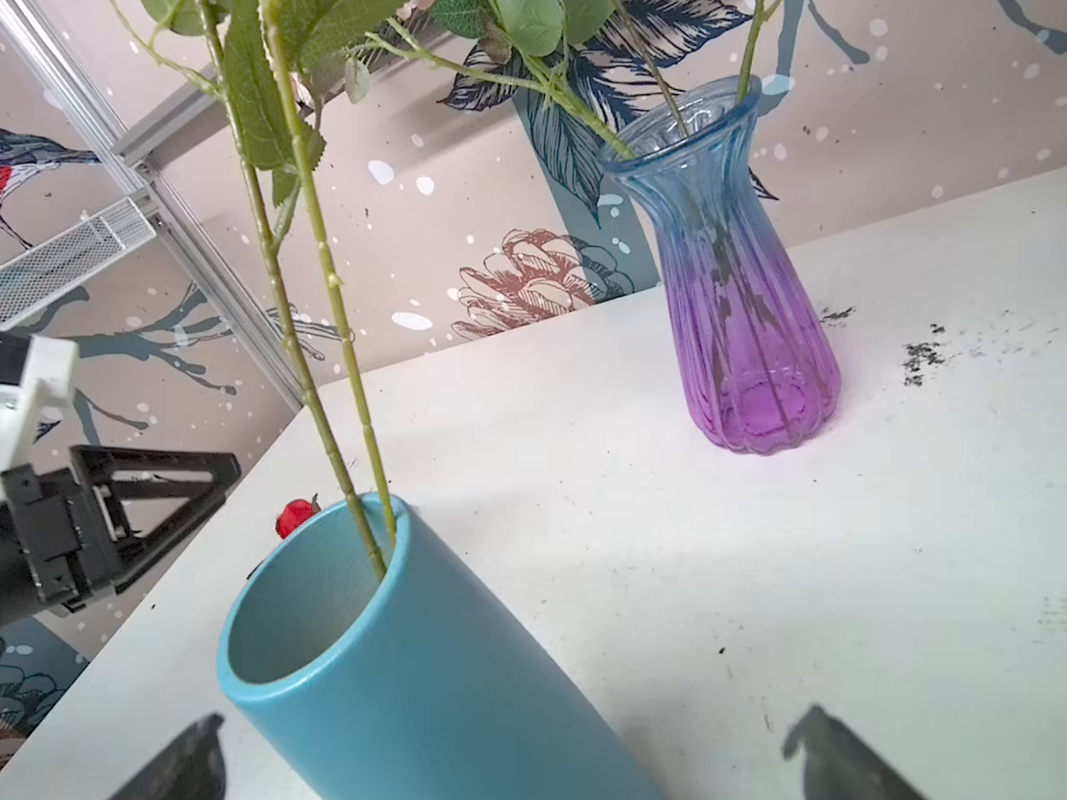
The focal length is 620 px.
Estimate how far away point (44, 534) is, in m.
0.287
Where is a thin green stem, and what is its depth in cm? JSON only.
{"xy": [271, 20], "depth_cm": 15.8}
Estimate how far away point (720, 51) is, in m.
0.588
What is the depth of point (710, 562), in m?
0.396
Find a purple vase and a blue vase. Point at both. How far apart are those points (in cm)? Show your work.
Purple vase: at (753, 349), depth ~ 40.1 cm
Blue vase: at (393, 682), depth ~ 17.1 cm
Difference in the image plane ~ 21.4 cm
Depth difference = 40.1 - 17.1 = 23.0 cm
Distance = sqrt(difference in the image plane**2 + depth difference**2) = sqrt(21.4**2 + 23.0**2) = 31.4 cm
